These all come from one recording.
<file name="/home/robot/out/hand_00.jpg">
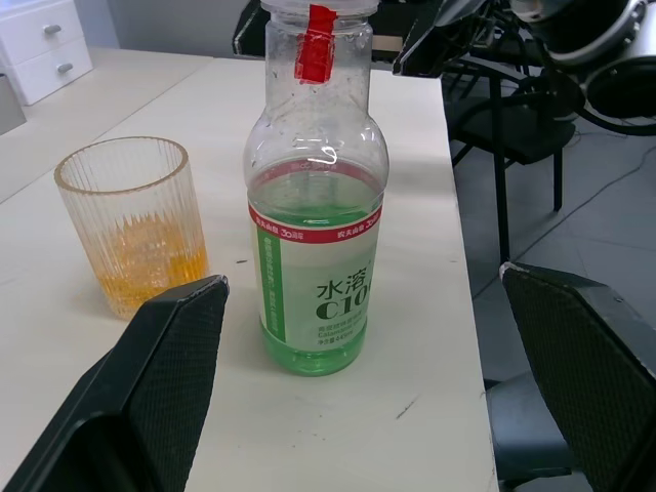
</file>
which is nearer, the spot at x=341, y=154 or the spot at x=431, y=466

spot at x=341, y=154

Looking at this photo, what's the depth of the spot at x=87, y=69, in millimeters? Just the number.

606

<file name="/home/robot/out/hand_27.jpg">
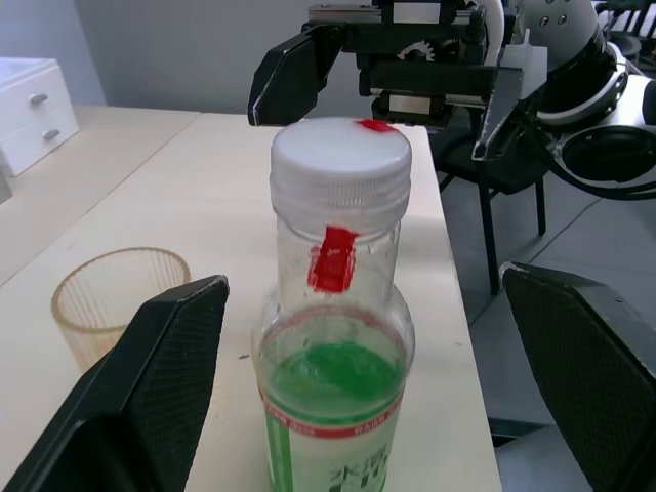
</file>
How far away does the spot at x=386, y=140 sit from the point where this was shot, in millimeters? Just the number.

110

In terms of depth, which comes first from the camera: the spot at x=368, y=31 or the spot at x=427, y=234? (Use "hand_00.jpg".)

spot at x=368, y=31

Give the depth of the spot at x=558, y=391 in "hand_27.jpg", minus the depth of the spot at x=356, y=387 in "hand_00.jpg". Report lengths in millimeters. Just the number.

-141

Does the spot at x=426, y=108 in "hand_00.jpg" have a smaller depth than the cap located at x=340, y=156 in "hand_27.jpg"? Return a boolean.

False

